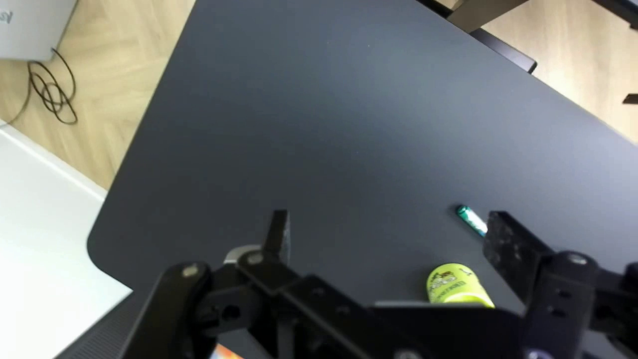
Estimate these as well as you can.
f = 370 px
Query: Less than 30cm between the lens and the cup @ [455, 284]? True or false?
Result: false
Query: I'd like to know which is nearer the camera: the marker @ [472, 219] or point [570, 313]. Tell me briefly.
Result: point [570, 313]
Query: What's the camera depth reading for point [71, 148]? (Unit: centimeters) Tell me briefly.
Result: Estimated at 148.1cm.
Query: If I'm looking through this camera, how far away is point [52, 25]? (Unit: centimeters) Answer in a sentence.
Result: The depth is 128.5cm.
Query: Which one is farther, camera-wise: point [72, 18] or point [544, 255]? Answer in a sentence.
Result: Point [72, 18] is further.
Query: Say the depth of point [573, 24]. (Unit: centimeters) Tell me briefly.
Result: 118.5cm, roughly.
Query: Quick one: depth of point [567, 275]? (Unit: centimeters) Tell me briefly.
Result: About 10.6cm.
Query: Determine the distance from the cup @ [455, 284] to the marker @ [472, 219]. (Unit: centimeters) Tell me briefly.
Result: About 10.4cm apart.
